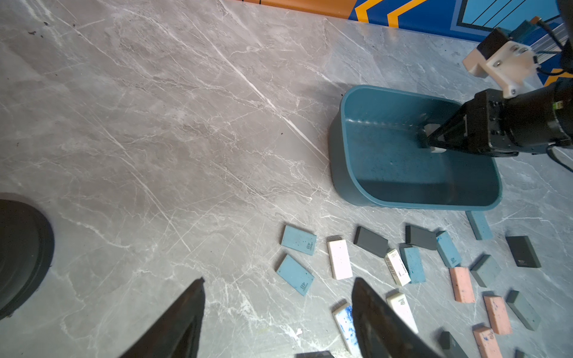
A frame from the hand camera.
- fingertips → the white eraser located at column 337, row 246: 19.1 cm
- forward distance from fingertips along the tool axis to the light blue eraser located at column 446, row 248: 16.0 cm
- the light blue eraser located at column 446, row 248 lateral offset from the gripper axis: right by 25.0 cm
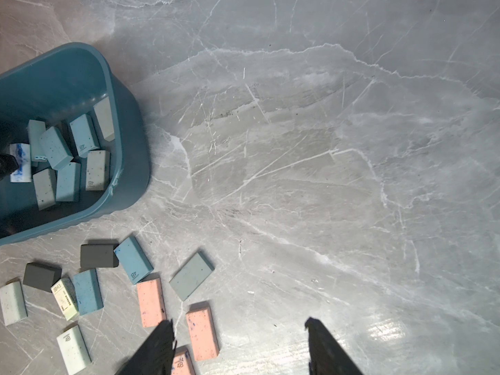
- fingertips → the black eraser located at column 40, row 275: 30.8 cm
- forward distance from fingertips along the tool axis to the grey rectangular eraser located at column 196, row 271: 12.2 cm
- the dark teal storage box located at column 54, row 88 lateral offset from the gripper axis: left by 21.9 cm
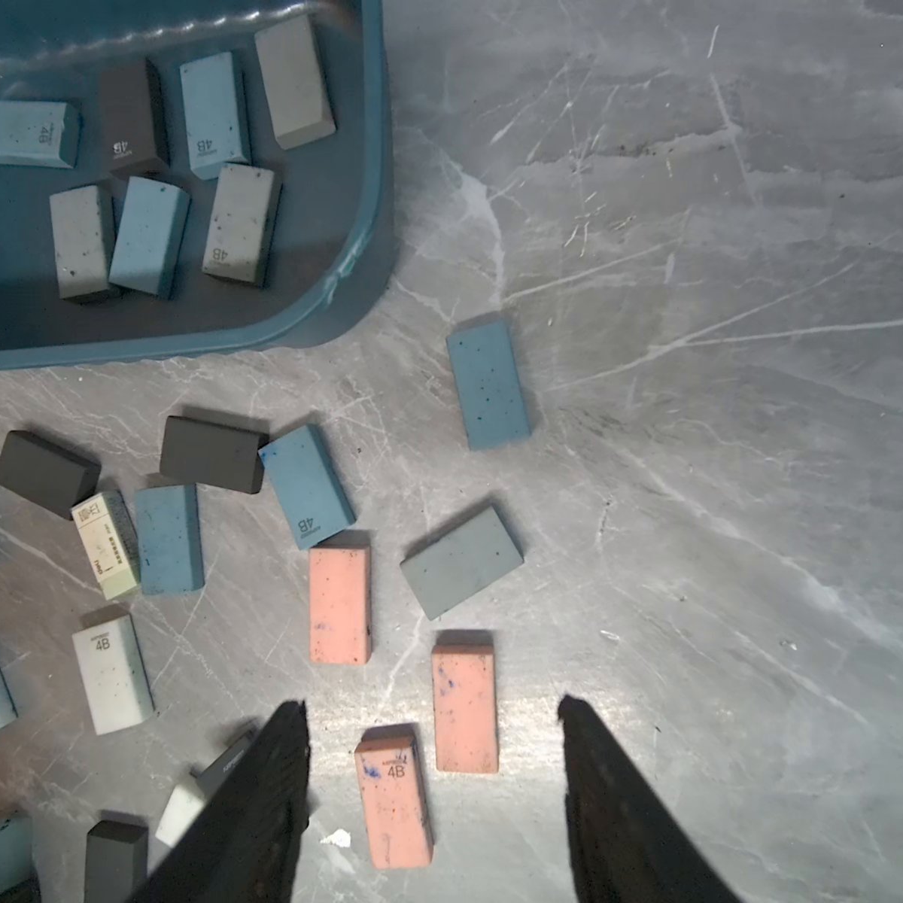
- fingertips → the grey-blue eraser located at column 473, row 556: 10.7 cm
- forward distance from fingertips along the tool axis to the pink eraser located at column 338, row 566: 10.3 cm
- the pink eraser located at column 338, row 566 lateral offset from the gripper axis: left by 4.1 cm
